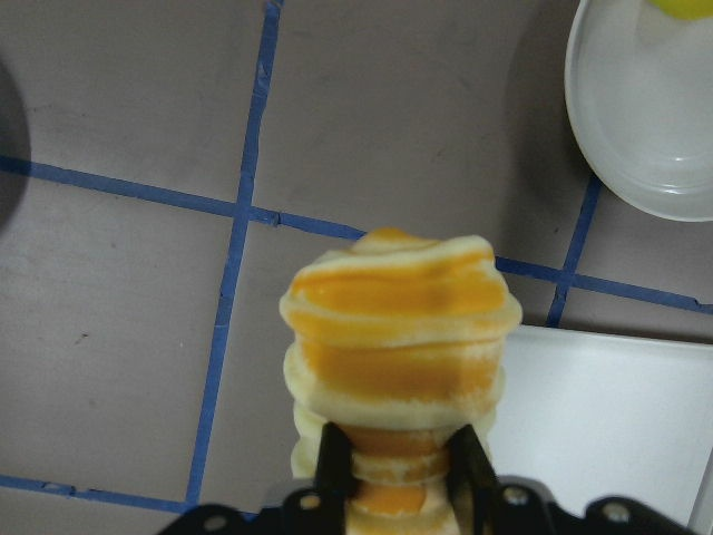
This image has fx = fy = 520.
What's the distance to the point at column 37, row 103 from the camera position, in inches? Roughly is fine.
The point at column 37, row 103 sits about 13 inches away.
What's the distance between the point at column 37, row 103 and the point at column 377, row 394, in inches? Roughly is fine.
They're about 12 inches apart.
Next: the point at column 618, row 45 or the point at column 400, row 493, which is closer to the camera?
The point at column 400, row 493.
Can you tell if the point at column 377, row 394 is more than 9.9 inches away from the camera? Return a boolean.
false
